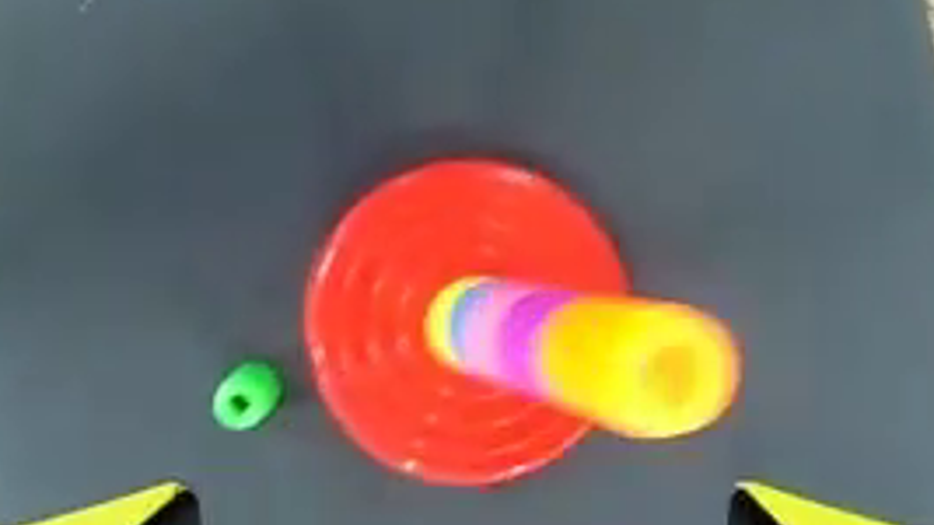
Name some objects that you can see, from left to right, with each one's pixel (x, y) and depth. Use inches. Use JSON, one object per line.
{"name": "green ring", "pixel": [250, 393], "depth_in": 12.7}
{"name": "red plate", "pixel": [372, 285], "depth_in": 14.5}
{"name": "colorful stacked cup tower", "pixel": [624, 365], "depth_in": 6.0}

